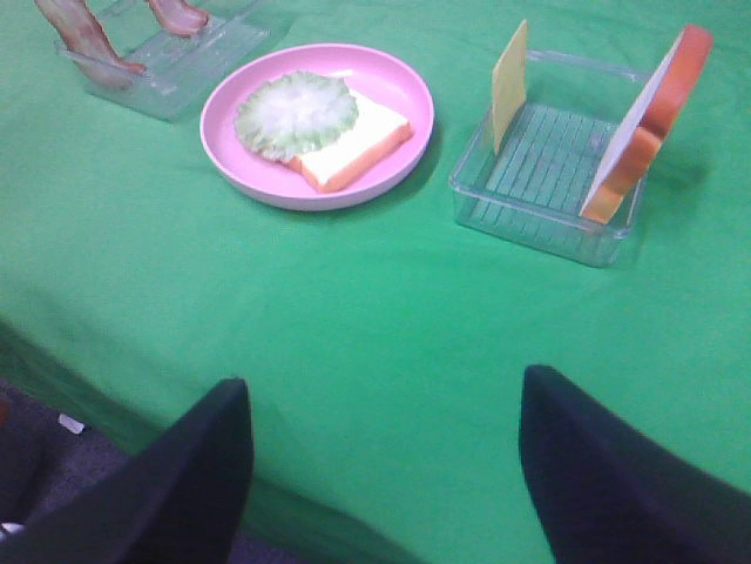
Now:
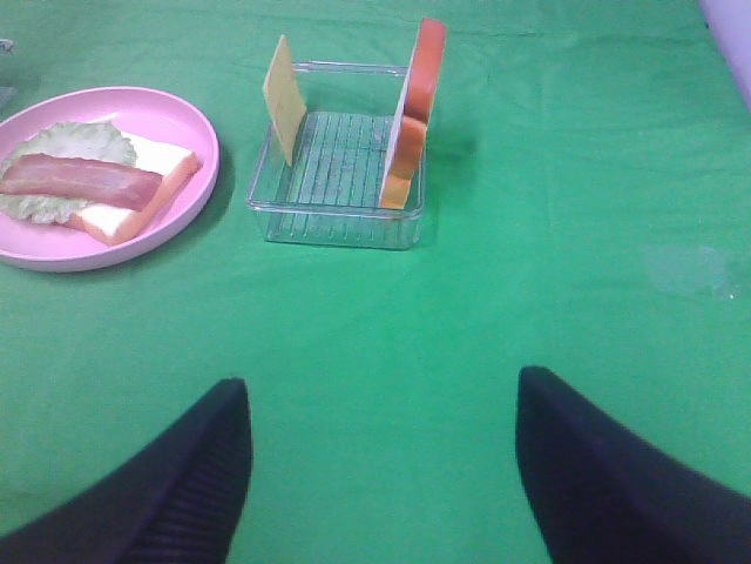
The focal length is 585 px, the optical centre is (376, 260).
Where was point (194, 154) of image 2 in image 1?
[409, 124]
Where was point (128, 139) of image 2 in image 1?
[354, 97]
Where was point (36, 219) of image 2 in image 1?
[265, 154]
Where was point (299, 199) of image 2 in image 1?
[498, 189]
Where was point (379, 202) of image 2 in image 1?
[581, 211]
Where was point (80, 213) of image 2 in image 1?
[301, 157]
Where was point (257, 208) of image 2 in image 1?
[457, 189]
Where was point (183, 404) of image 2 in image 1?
[350, 354]
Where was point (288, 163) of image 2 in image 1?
[494, 151]
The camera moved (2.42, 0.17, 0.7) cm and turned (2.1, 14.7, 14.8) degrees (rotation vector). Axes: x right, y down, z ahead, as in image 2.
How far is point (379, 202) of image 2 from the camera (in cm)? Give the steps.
Same point in image 1: (581, 211)
Lens distortion: small
Without the rotation = (581, 211) rotated by (-2.1, -14.7, -14.8) degrees = (409, 205)
Disparity in x = 409 − 379 = 30 px
Pixels from centre = 409 − 376 = 33 px
Depth = (focal length × move right − pixels from centre × move ahead) ÷ disparity = (585 × 2.42 − 33 × 0.7) ÷ 30 = (1415.7 − 23.1) ÷ 30 = 1392.6 ÷ 30 = 46.4 cm
